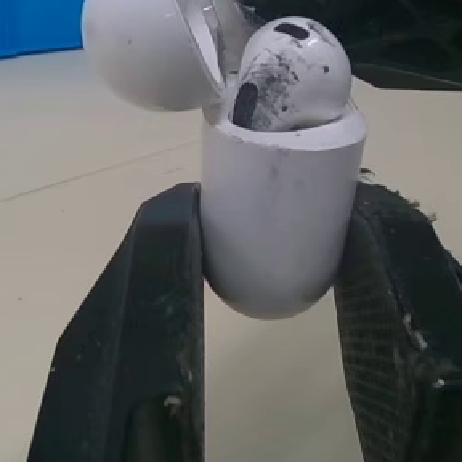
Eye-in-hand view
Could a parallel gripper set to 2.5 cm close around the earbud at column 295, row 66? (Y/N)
Y

